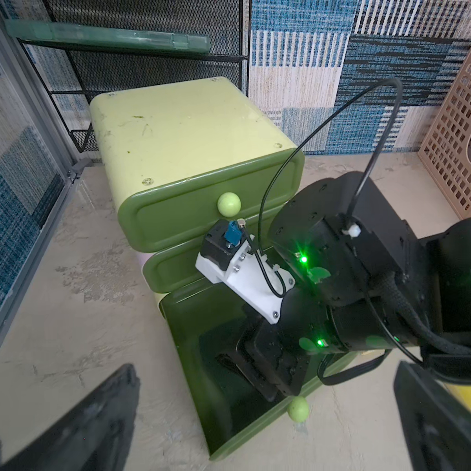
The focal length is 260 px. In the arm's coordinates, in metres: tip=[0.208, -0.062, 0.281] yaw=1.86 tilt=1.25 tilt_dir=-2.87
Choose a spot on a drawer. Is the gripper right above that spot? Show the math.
Drawer: at (169, 270)
Spot straight below the gripper: (251, 465)
Offset right in the picture ~ -0.110 m
Offset up in the picture ~ 0.159 m
Picture right, in the arm's axes = (cos(yaw), sin(yaw)) = (cos(1.86), sin(1.86)) = (-0.285, 0.958)
Picture up, in the arm's axes = (-sin(yaw), cos(yaw)) = (-0.958, -0.285)
Move = offset right * picture right + offset up * picture up = -0.110 * (-0.285, 0.958) + 0.159 * (-0.958, -0.285) = (-0.121, -0.151) m
Goal = tip + move = (0.208, -0.062) + (-0.121, -0.151) = (0.087, -0.213) m
Distance to move = sqrt((-0.121)**2 + (-0.151)**2) = 0.193 m
Lined up (within 0.02 m)? 0.193 >= 0.02, so no
